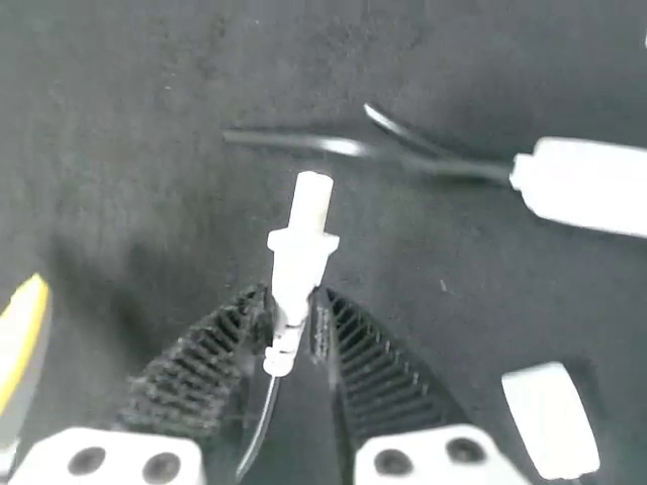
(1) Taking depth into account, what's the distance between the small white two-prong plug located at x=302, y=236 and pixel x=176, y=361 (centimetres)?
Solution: 4.7cm
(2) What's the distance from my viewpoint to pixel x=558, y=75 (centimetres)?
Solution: 18.4cm
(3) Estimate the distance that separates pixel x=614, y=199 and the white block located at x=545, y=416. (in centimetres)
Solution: 10.4cm
